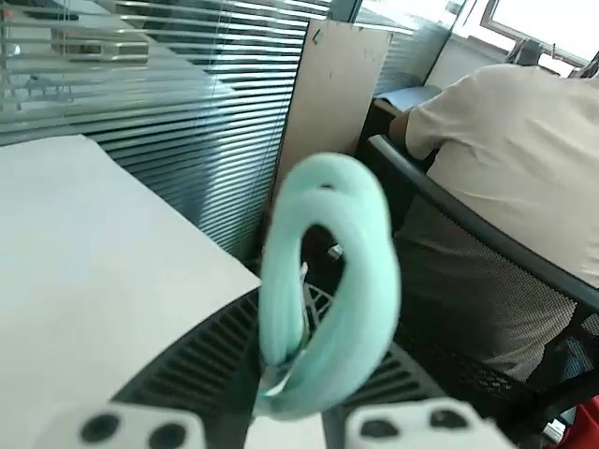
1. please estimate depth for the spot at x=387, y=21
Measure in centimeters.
The spot at x=387, y=21 sits about 134.5 cm away.
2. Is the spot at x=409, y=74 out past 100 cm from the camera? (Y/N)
Y
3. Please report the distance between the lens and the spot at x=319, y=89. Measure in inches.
Roughly 43.7 in.
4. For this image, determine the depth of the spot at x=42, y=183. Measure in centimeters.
59.2 cm from the camera.
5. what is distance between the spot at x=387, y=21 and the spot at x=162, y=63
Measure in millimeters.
Just about 827 mm.
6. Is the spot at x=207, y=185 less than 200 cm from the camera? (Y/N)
Y
